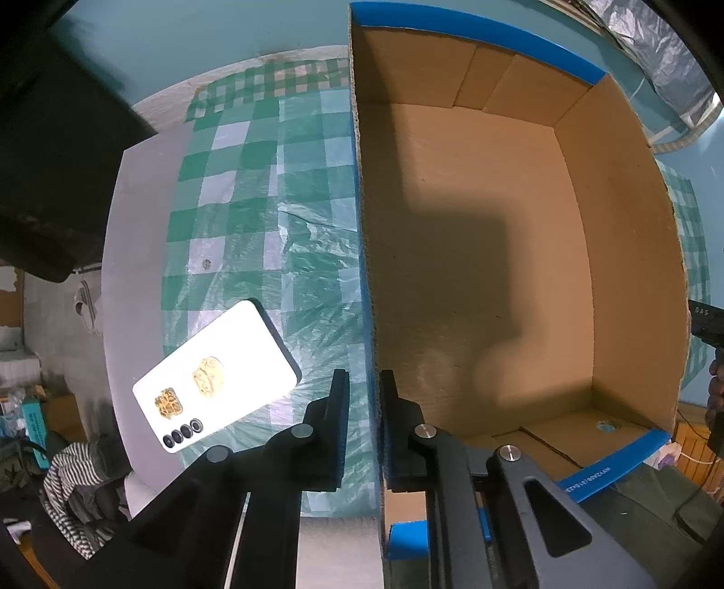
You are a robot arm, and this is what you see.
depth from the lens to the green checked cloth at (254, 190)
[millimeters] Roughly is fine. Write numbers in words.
two hundred millimetres
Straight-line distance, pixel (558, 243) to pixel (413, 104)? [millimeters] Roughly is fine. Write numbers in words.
one hundred eighty-one millimetres
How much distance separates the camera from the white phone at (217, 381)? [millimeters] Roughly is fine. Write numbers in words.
one hundred eighty-nine millimetres
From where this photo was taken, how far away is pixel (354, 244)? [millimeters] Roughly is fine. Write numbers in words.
one hundred ninety-nine millimetres
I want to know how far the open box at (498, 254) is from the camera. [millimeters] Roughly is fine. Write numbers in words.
one hundred ninety-eight millimetres
